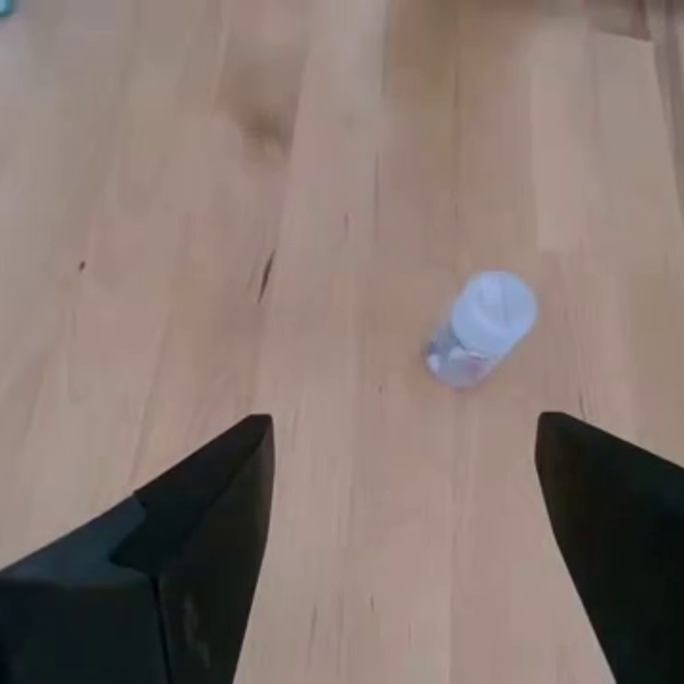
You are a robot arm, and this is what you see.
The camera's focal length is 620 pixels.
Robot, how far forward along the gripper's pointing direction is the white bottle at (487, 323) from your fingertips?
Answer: The white bottle at (487, 323) is 14.2 centimetres ahead.
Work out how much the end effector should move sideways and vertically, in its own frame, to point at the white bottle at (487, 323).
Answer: It's 4.1 centimetres to the right and 2.7 centimetres down.
